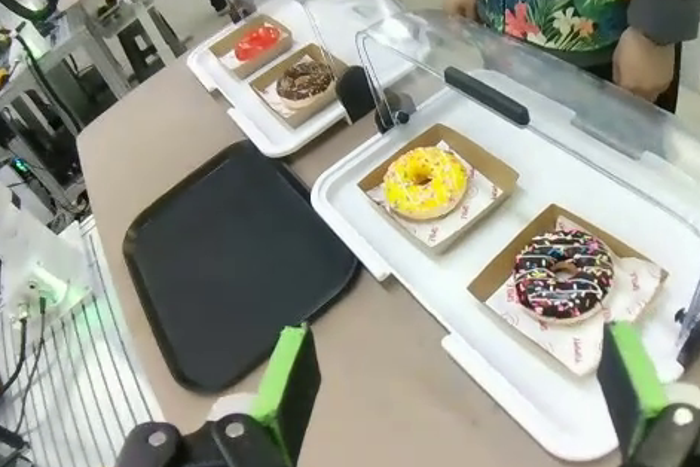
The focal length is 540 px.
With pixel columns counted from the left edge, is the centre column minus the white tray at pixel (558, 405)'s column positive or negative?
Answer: negative
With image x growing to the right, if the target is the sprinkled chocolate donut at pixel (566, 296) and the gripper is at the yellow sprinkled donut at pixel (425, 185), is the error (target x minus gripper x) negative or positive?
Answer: positive
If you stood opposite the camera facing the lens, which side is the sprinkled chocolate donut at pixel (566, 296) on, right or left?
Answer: left
